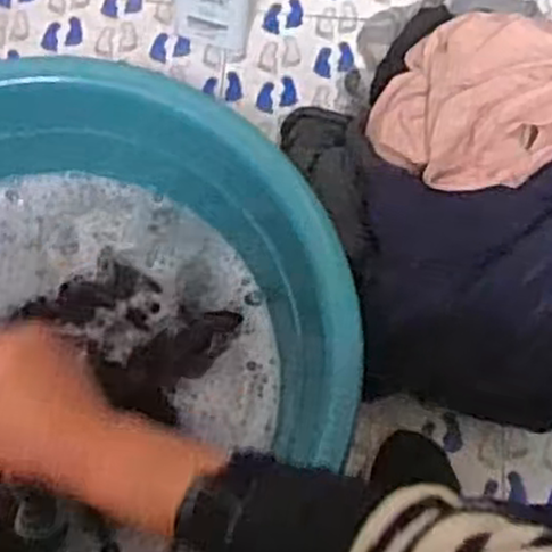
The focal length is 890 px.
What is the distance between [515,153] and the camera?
0.774 m

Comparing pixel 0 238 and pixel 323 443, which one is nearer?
pixel 323 443

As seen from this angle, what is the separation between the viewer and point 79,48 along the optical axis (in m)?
0.960

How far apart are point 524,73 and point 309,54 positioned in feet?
0.834

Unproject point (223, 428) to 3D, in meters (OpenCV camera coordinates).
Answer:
(-0.047, 0.135, 0.789)

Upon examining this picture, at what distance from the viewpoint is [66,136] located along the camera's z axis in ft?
2.596

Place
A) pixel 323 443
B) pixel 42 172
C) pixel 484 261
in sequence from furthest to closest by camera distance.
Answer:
1. pixel 42 172
2. pixel 484 261
3. pixel 323 443

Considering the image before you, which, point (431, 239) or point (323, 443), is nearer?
point (323, 443)

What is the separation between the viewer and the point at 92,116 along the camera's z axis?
0.771m

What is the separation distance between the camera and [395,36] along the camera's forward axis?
97.1 centimetres

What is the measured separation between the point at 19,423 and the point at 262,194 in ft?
1.109

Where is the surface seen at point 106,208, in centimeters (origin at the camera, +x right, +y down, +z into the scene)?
(-16.2, -6.4, 84.3)

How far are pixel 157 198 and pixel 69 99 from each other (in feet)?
0.452

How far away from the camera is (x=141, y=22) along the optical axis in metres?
0.971

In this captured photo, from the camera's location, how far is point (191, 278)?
2.709ft

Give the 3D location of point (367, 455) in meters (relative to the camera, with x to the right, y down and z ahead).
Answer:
(0.083, 0.165, 0.833)

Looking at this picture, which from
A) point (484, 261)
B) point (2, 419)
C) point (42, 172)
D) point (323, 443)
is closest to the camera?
point (2, 419)

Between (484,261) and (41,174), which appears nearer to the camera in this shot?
(484,261)

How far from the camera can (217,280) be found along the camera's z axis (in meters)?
0.826

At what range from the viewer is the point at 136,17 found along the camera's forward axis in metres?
0.979

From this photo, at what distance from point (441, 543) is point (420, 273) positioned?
1.287 feet

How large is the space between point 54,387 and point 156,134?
0.344 m

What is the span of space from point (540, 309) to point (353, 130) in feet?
0.823
